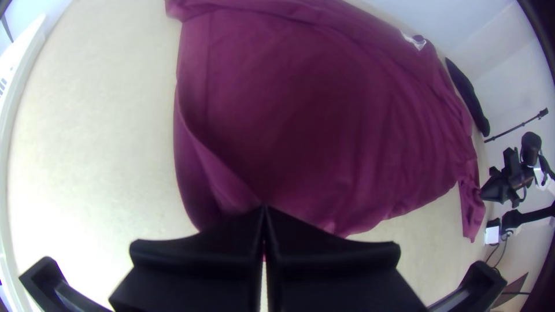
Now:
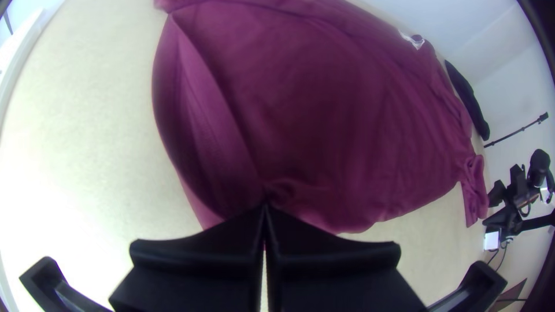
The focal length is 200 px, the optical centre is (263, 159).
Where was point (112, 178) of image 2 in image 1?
[162, 199]
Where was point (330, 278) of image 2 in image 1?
on the gripper
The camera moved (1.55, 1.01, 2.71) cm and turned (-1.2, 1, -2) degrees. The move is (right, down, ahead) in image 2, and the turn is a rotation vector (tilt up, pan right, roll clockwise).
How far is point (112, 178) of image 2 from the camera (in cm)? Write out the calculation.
Same point in image 1: (162, 199)
Lens distortion: too large to triangulate
Estimated depth ≈ 8.6 cm
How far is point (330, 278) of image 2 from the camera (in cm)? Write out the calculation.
Same point in image 1: it moves with the camera, so can't triangulate
Estimated depth ≈ 3.9 cm
